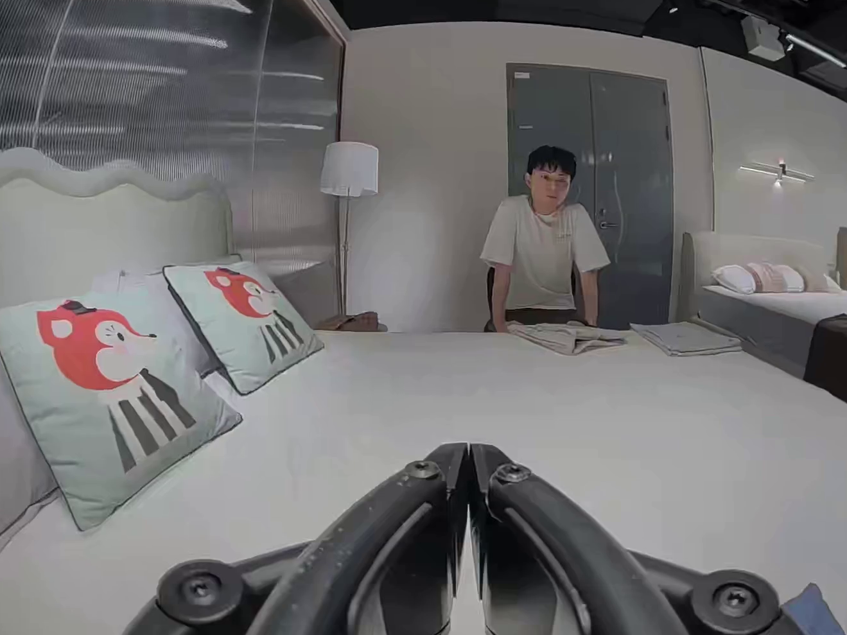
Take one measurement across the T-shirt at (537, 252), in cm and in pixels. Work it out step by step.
Actual span ≈ 52.3 cm
Edge pixels: (481, 252), (605, 252)
Span in pixels = 605 - 481 = 124 px
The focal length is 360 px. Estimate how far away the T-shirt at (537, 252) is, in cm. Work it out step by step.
Depth = focal length · actual span / span in pixels = 360 · 52.3 / 124 = 151.8 cm
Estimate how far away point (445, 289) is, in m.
2.83
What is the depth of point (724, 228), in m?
2.78
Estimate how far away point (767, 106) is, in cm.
259.1
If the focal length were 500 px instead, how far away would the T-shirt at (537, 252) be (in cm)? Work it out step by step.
Depth = focal length · actual span / span in pixels = 500 · 52.3 / 124 = 210.9 cm
